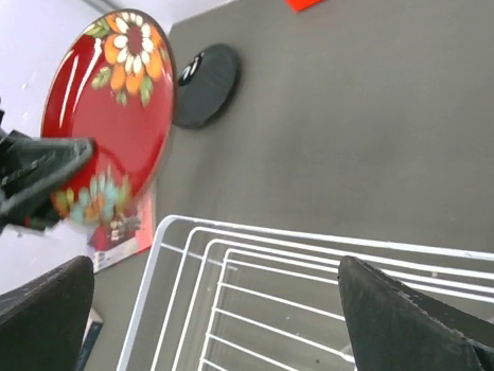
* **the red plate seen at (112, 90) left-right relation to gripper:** Left
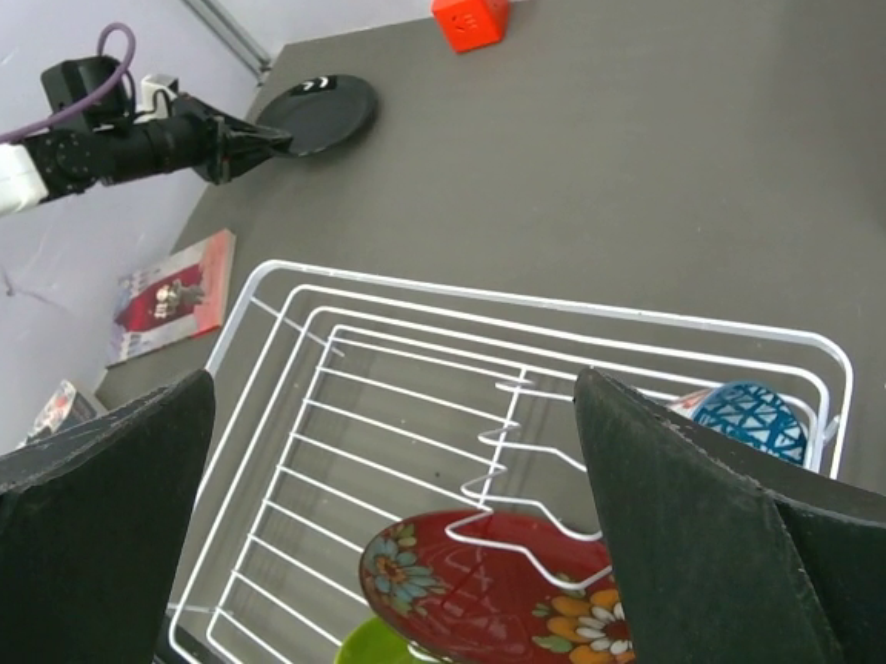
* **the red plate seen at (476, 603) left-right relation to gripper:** Right
